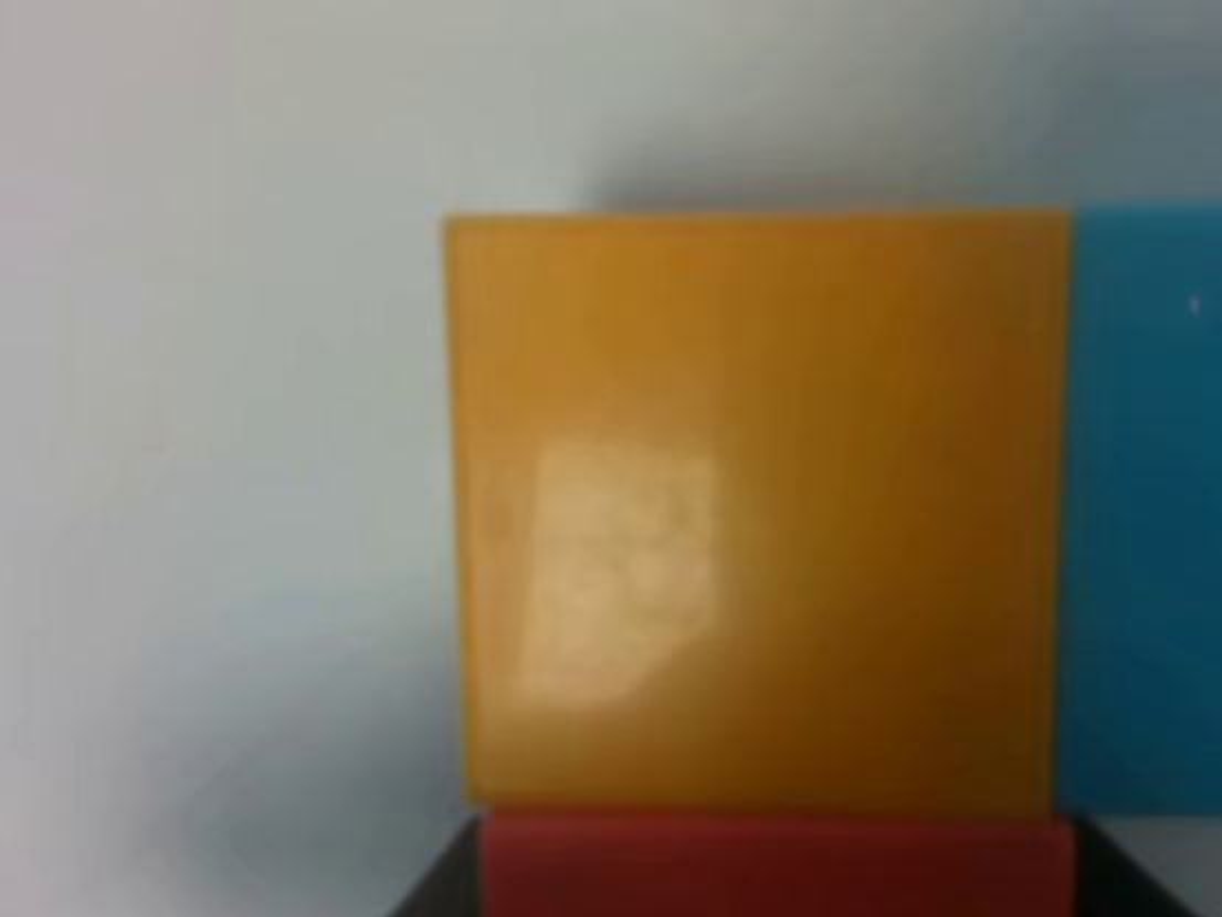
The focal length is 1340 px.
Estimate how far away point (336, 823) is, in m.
0.15
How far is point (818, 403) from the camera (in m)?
0.10
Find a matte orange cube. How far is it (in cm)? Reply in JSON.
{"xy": [759, 443], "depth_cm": 10.4}
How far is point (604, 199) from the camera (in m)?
0.14
